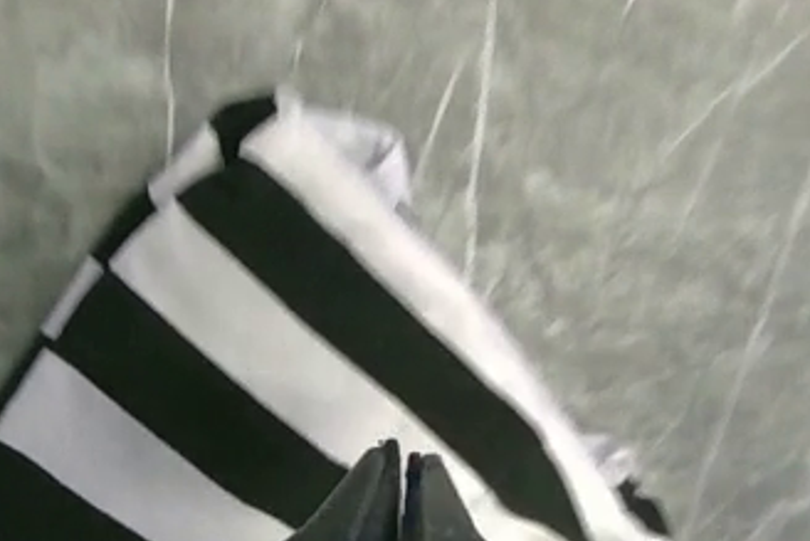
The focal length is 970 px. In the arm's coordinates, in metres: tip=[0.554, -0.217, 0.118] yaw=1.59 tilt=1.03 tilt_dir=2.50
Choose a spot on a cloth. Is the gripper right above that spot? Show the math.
Cloth: at (260, 324)
Going straight down, the gripper lands at: (155, 404)
Error right in the picture: about 0.022 m
Error up in the picture: about 0.016 m
Picture right, in the arm's axes = (cos(yaw), sin(yaw)) = (cos(1.59), sin(1.59)) = (-0.019, 1.000)
Picture up, in the arm's axes = (-sin(yaw), cos(yaw)) = (-1.000, -0.019)
Move = error right * picture right + error up * picture up = 0.022 * (-0.019, 1.000) + 0.016 * (-1.000, -0.019) = (-0.016, 0.022) m
New position = tip + move = (0.554, -0.217) + (-0.016, 0.022) = (0.538, -0.195) m
Distance to move = sqrt((-0.016)^2 + 0.022^2) = 0.027 m
Lined up (within 0.02 m)? 0.027 >= 0.02, so no
